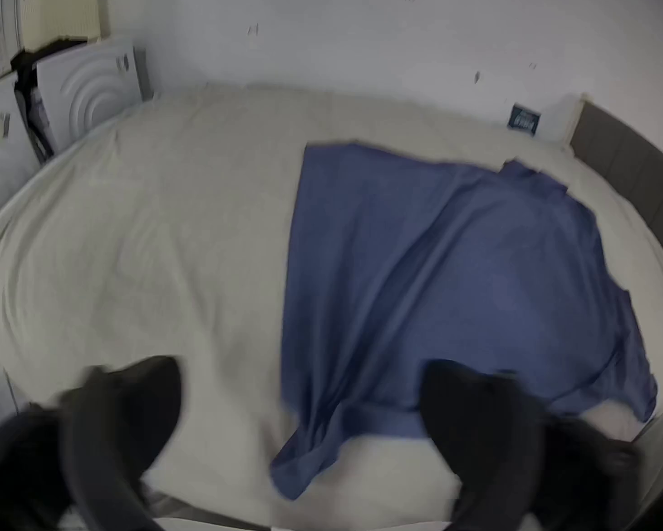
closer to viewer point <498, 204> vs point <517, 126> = point <498, 204>
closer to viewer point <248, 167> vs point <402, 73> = point <248, 167>
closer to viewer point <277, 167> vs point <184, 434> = point <184, 434>
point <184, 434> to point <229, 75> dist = 1.314 m
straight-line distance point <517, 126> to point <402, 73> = 0.627 m
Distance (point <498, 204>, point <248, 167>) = 0.441 m
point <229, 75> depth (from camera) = 0.912 m
